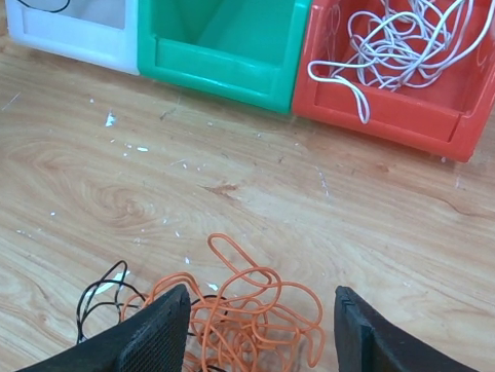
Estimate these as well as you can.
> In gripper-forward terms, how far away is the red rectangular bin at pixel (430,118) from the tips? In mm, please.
It's 151 mm.
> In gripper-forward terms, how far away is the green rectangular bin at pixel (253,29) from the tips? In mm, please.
It's 293 mm.
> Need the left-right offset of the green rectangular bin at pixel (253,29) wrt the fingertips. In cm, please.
1.8 cm left, more or less.
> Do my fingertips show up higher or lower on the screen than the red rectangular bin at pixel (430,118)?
The fingertips are lower in the camera image.
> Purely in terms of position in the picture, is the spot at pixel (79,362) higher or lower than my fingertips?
In the picture, the spot at pixel (79,362) appears lower than the fingertips.
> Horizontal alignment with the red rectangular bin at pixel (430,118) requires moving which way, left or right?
I'm going with right.
